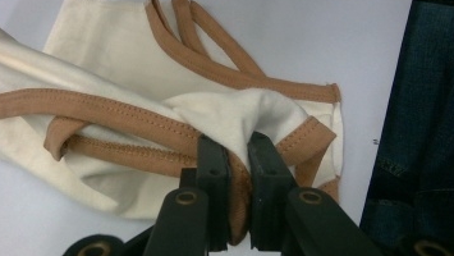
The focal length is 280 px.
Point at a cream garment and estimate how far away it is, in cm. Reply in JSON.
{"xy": [33, 87], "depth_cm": 12.8}
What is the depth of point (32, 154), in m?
0.188
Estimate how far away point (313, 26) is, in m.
0.185
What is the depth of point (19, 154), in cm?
19.0
